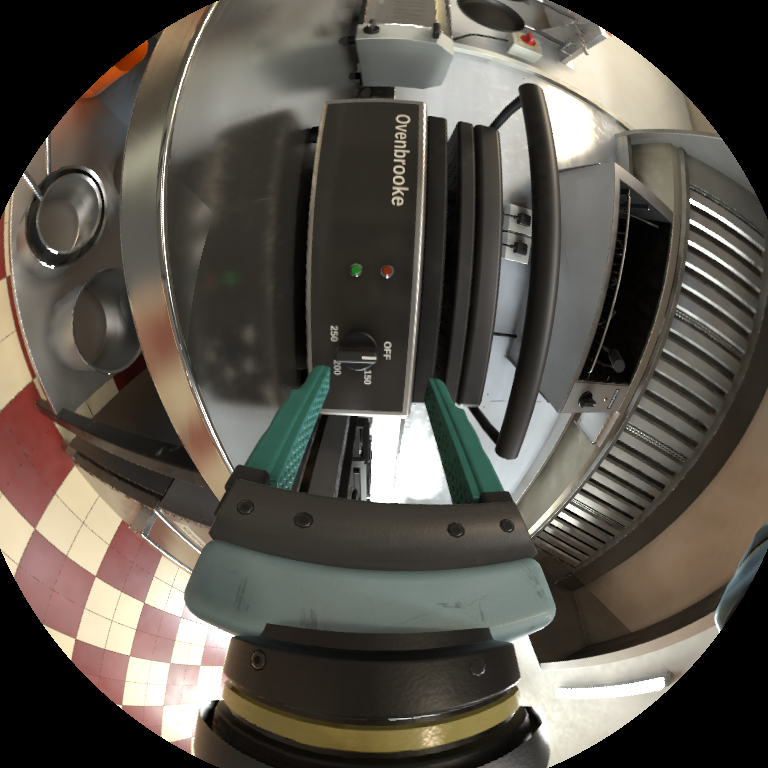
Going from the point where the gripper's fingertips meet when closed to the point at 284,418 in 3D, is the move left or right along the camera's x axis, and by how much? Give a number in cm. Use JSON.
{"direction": "left", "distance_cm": 3.9}

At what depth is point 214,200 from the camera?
0.09m

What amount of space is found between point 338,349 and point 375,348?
0.04m

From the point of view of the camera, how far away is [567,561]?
3.306ft

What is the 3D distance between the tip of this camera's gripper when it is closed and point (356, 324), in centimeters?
10.0

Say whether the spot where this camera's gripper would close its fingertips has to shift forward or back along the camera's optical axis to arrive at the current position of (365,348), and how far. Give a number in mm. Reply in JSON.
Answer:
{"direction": "forward", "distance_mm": 66}

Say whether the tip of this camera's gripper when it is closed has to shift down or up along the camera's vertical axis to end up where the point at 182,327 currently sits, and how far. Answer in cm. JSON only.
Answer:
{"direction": "up", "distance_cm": 2.7}

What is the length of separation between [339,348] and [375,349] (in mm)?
34

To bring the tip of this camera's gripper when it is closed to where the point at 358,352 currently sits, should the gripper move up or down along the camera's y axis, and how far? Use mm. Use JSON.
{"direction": "up", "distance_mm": 28}

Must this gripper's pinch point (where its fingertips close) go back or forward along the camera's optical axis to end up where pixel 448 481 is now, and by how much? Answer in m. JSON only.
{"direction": "back", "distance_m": 0.068}

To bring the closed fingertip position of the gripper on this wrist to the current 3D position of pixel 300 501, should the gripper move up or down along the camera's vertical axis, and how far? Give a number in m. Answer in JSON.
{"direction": "down", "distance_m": 0.030}

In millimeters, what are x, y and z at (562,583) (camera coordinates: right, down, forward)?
(1239, 1385, 1034)

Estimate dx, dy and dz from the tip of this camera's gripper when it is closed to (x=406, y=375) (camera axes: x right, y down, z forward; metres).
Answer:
(0.028, -0.009, 0.097)

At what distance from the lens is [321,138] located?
0.17 meters

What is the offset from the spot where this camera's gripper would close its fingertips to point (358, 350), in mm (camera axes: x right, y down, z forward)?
(-19, -30, 58)

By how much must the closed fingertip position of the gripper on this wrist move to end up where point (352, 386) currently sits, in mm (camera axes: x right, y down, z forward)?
(-30, 3, 101)

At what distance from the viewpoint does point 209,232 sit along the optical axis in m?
0.10

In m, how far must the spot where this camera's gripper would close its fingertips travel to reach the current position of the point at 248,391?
0.10

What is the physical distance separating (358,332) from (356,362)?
1.25 inches

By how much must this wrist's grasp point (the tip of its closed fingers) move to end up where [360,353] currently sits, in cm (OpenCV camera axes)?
(-1.7, -2.7, 5.7)
